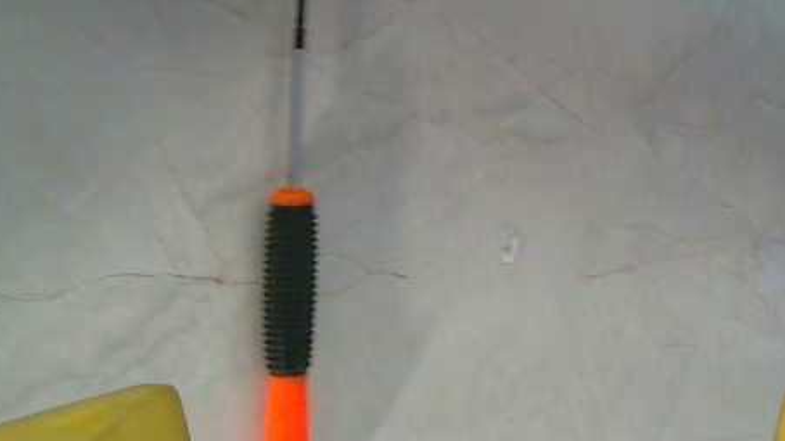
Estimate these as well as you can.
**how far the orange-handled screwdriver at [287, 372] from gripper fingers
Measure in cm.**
About 9.0 centimetres.

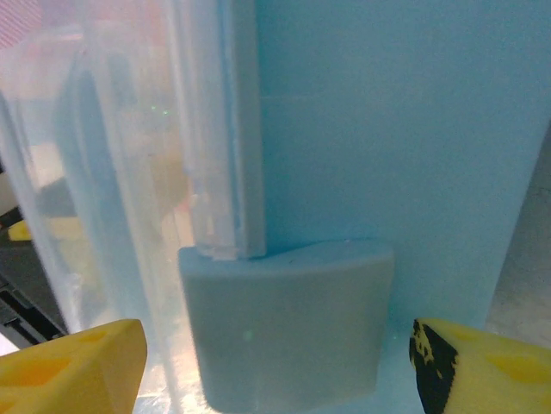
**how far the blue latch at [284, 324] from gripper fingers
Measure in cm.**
About 0.6 centimetres.

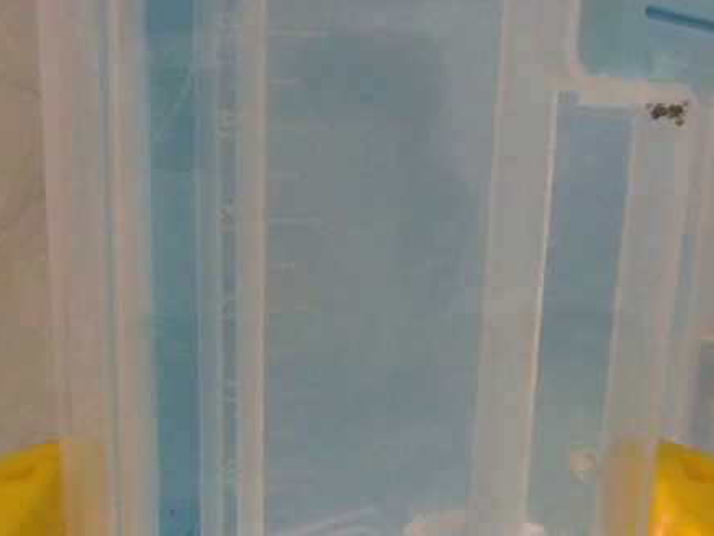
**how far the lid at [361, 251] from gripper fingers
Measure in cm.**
About 12.6 centimetres.

